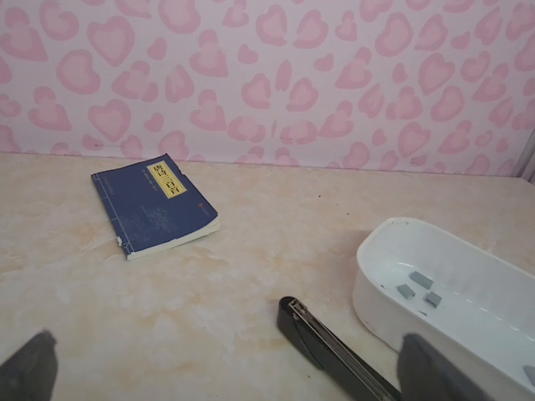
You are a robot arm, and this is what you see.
Query: Sweeping your eyes across from the right edge, would the dark blue book be seen after or before the midpoint?
Result: after
Query: Quick one: tapping the black stapler to move it farther from the staples. left or right side, as seen in the image?
Result: right
Query: To check whether a tray fits between them, you run a ruler from the dark blue book toward the staples. Which way in the picture does it point, right or left?
Result: right
Query: Counting everything to the gripper's left as seen by the camera, is the black stapler one of the things counted?
Result: no
Query: To centre the white tray located at <366, 274> in the photo, should the white tray located at <366, 274> be slid right or left, as seen from the camera?
Result: left
Query: Sharing only one half of the picture, left or right, which half would mostly leave out the white tray located at <366, 274>?
Result: left
